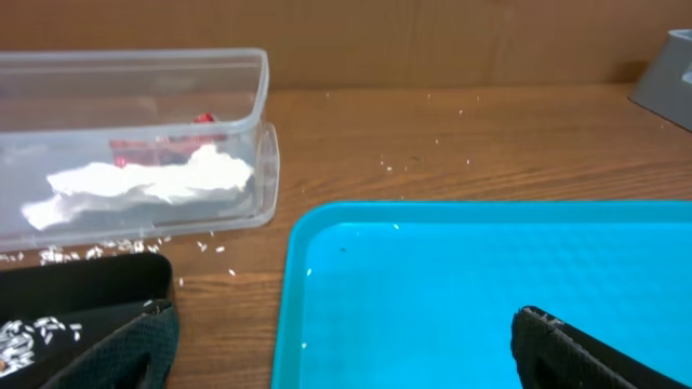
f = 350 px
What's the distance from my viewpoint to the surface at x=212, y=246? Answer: About 11.7 in.
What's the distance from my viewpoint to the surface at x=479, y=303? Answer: About 10.2 in.
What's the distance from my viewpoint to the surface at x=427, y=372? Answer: About 8.6 in.
